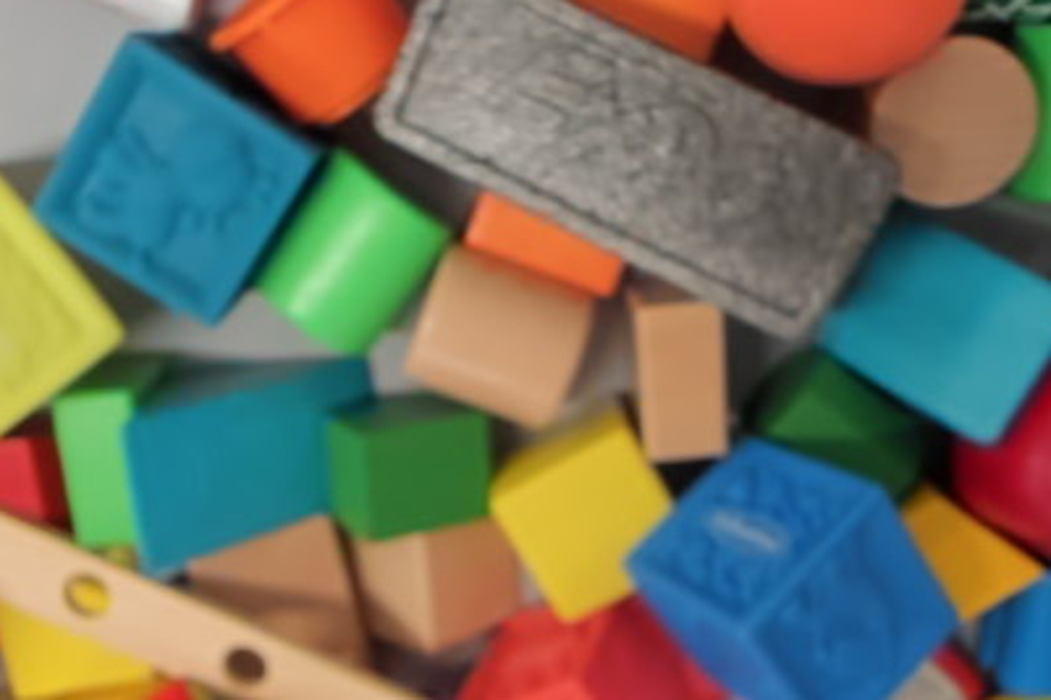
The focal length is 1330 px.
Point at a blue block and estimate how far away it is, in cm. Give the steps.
Position in the image: (782, 572)
Edges: (696, 486), (903, 683)
Size in the image = √((903 - 696)² + (683 - 486)²) = 286 px
Physical size ≈ 7.7 cm
Depth = focal length · physical size / size in the image = 1330 · 7.7 / 286 = 35.8 cm
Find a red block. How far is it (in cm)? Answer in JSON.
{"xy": [596, 696], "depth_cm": 37.3}
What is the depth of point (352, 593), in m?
0.428
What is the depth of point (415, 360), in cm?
38.0
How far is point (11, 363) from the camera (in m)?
0.357
